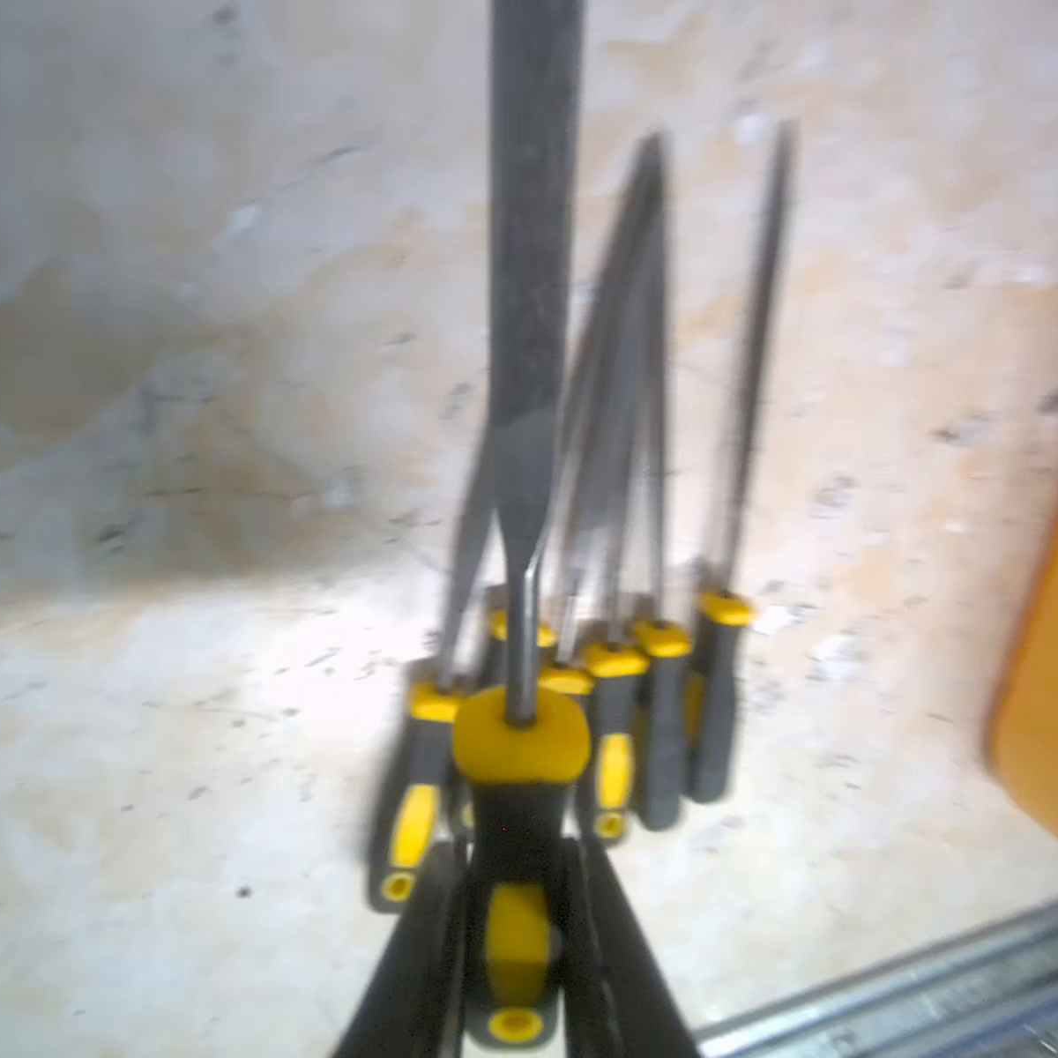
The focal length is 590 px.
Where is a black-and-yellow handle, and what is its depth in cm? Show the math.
Pixel: (659, 736)
Opposite edges: (662, 621), (662, 829)
Size in pixels = 829 - 621 = 208 px
True size ≈ 5.9 cm
Distance = focal length * true size / size in pixels = 590 * 5.9 / 208 = 16.7 cm
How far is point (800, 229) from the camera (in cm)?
15.9
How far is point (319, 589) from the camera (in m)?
0.146
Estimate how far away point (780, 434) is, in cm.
17.4
